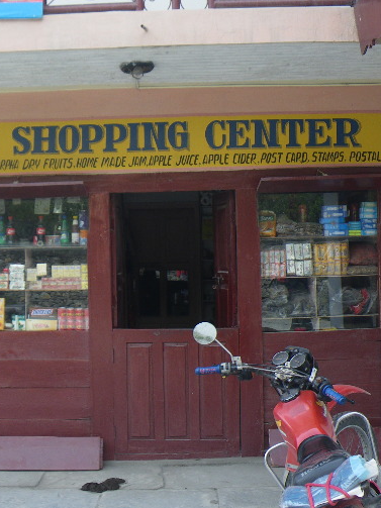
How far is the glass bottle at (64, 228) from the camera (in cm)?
547.6
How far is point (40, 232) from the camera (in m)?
5.45
